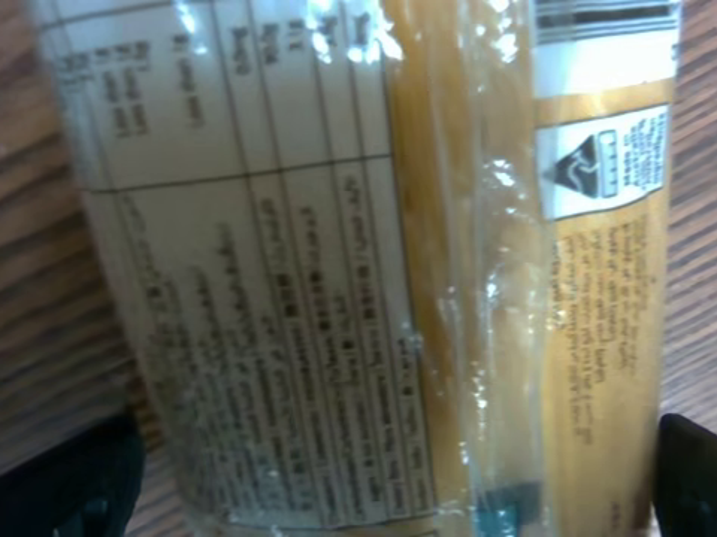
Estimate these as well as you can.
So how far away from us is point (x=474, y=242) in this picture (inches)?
Around 2.4in
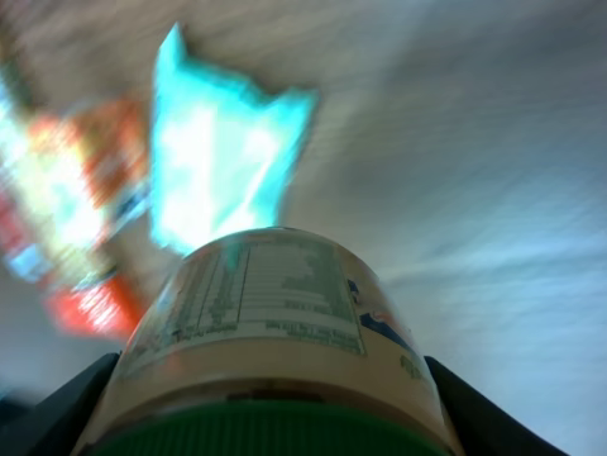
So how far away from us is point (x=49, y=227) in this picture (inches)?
Around 11.1in
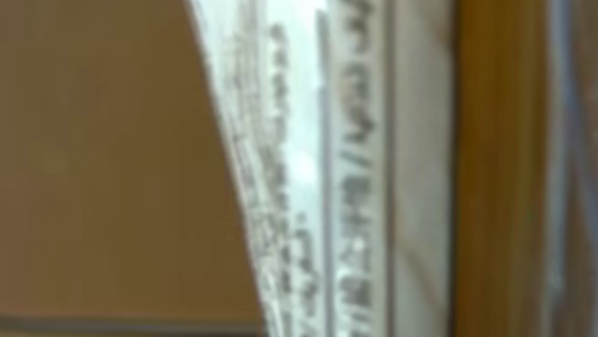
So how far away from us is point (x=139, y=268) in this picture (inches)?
Around 23.5in
